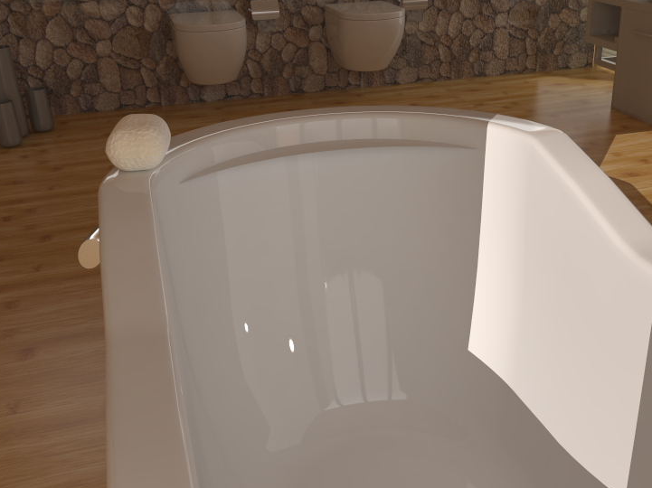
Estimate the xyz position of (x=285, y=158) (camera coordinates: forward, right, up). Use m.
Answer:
(1.69, -0.08, 0.18)

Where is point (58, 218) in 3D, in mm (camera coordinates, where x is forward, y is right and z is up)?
(3149, -1023, 97)

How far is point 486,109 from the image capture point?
4.39m

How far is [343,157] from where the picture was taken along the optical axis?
1723 millimetres

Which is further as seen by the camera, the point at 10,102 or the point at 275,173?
the point at 10,102

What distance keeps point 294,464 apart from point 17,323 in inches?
44.5

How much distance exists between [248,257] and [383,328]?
13.7 inches

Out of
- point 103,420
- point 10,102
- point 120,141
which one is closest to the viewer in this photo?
point 120,141

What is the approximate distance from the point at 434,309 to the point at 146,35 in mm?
3309

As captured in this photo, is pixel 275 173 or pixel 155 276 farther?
pixel 275 173

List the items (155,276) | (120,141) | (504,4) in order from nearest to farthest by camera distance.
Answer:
(155,276) → (120,141) → (504,4)

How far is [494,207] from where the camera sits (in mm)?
1626

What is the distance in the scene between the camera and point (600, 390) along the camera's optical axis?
1337mm

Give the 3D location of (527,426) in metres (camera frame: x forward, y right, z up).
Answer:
(1.55, 0.40, -0.36)

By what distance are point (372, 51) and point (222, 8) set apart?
0.89m

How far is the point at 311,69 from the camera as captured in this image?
483 centimetres

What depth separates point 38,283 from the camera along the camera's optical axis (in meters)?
2.62

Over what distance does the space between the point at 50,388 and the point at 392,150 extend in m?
1.07

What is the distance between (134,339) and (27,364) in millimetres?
1240

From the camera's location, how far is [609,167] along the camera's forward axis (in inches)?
135

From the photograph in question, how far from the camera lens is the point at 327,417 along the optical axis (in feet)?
5.74

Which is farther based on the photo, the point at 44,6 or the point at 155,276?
the point at 44,6

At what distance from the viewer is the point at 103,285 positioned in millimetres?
1165
